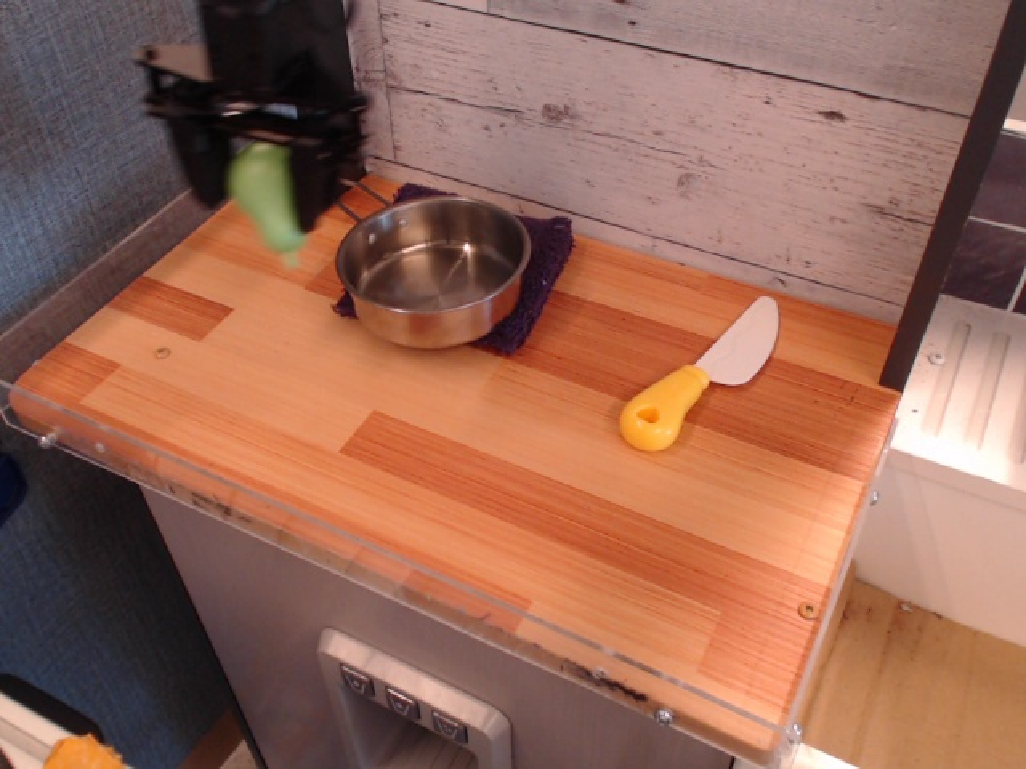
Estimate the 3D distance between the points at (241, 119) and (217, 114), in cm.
1.1
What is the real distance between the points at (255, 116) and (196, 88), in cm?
2.7
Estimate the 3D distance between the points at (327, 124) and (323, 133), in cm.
0.4
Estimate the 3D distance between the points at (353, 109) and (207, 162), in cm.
8.1
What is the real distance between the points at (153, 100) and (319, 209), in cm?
8.4
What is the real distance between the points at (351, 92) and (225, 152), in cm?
8.0
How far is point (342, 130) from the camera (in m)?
0.414
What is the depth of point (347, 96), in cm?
40.0
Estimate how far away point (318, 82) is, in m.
0.405
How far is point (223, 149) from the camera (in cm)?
44.3
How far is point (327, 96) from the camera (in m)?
0.398
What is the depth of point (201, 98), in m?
0.421
